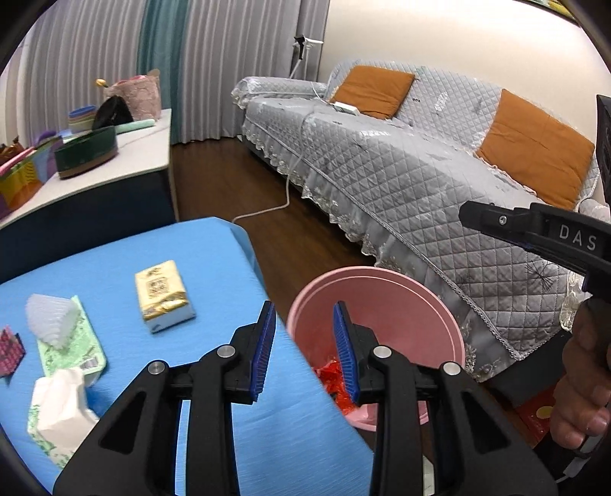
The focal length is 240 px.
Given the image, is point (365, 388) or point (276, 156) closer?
point (365, 388)

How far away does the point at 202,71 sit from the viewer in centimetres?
141.5

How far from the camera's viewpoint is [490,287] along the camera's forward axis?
0.388m

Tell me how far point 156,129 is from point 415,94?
1.288m

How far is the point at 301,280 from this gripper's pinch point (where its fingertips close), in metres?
0.589

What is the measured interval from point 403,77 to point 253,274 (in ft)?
4.593

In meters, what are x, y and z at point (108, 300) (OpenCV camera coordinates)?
(-0.236, 0.061, 0.202)

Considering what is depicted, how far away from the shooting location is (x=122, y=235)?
285 mm

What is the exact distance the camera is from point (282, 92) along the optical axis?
1431mm

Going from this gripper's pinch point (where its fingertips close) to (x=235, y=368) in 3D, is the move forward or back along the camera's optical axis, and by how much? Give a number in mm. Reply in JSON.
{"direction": "back", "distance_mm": 63}

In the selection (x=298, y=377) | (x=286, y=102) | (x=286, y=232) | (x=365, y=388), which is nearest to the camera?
(x=365, y=388)

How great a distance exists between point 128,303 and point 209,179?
1.149 m

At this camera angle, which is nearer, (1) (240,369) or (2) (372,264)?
(1) (240,369)

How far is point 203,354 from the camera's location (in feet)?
0.614

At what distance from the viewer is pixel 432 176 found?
1.545ft

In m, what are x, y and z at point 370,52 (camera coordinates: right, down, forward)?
(0.490, -1.495, 1.276)

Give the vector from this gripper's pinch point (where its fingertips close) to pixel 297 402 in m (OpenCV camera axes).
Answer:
(-0.007, 0.094, 0.036)

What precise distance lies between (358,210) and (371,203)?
0.206ft

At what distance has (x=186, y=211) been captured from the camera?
94.0 cm

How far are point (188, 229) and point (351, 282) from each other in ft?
0.873

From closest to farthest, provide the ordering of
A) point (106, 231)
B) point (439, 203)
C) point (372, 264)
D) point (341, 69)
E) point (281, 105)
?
point (106, 231) → point (439, 203) → point (372, 264) → point (281, 105) → point (341, 69)

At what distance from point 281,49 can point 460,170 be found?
2136 millimetres

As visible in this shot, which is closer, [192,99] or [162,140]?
[162,140]

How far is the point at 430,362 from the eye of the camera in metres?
0.304

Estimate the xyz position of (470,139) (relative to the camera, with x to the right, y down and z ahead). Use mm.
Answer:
(785, -523, 829)

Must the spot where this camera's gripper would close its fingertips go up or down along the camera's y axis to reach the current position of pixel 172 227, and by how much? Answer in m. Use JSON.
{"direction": "up", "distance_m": 0.068}

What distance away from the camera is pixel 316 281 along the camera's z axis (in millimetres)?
323
